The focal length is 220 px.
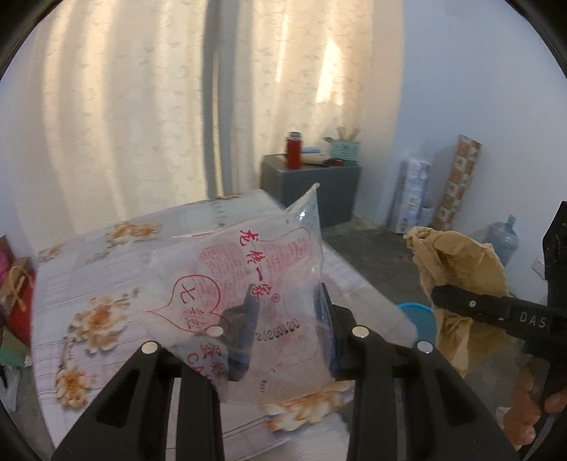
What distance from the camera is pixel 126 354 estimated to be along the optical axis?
20.4 centimetres

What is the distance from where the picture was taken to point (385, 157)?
1.117 metres

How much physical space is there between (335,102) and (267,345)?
1431mm

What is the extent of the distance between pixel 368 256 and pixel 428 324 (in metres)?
0.563

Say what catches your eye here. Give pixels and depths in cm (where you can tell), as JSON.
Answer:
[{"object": "clear plastic bag", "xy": [248, 284]}, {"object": "counter", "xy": [106, 277], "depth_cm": 30.7}]

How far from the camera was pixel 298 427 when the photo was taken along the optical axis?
0.163m

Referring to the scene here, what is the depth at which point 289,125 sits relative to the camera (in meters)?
1.128

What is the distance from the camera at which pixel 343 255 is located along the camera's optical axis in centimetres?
107.9

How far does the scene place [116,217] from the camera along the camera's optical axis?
0.859 m

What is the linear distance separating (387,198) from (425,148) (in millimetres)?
458

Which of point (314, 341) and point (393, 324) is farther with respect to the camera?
point (393, 324)

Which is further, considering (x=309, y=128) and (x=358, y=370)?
(x=309, y=128)

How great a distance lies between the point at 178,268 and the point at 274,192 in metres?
1.032

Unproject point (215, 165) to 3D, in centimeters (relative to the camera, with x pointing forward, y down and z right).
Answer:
(99.3, -36.2, -33.6)

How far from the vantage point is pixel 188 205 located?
51.8 centimetres

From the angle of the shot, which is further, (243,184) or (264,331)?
(243,184)

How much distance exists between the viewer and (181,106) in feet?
2.555

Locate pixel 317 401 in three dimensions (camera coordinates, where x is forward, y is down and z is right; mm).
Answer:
(188, 176, 37)
